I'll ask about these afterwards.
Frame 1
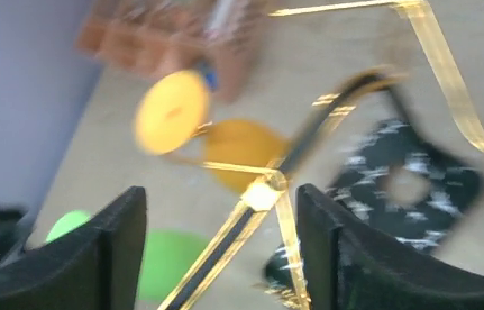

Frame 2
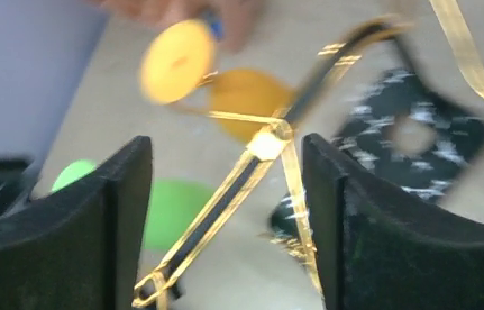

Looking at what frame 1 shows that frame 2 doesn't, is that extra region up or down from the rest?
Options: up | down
up

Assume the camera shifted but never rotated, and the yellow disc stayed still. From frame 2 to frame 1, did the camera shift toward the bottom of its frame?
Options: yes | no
no

